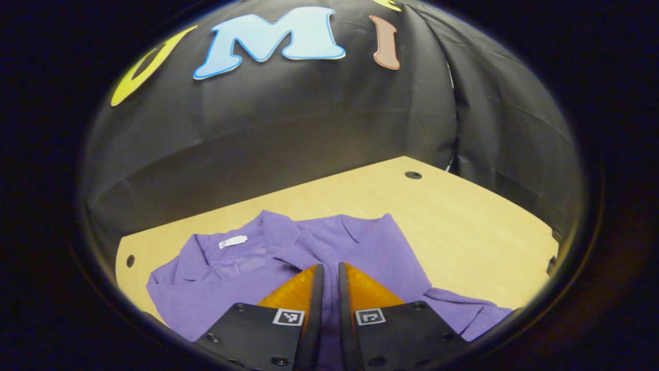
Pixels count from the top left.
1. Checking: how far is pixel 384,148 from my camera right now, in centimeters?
~55.6 centimeters
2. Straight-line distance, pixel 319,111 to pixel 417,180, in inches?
~13.0 inches
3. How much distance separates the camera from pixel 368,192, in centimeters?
~38.3 centimeters
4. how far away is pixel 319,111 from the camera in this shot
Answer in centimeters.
~38.8 centimeters
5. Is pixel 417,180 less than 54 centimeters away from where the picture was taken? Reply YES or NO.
YES
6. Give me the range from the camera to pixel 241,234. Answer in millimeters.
~250 millimeters
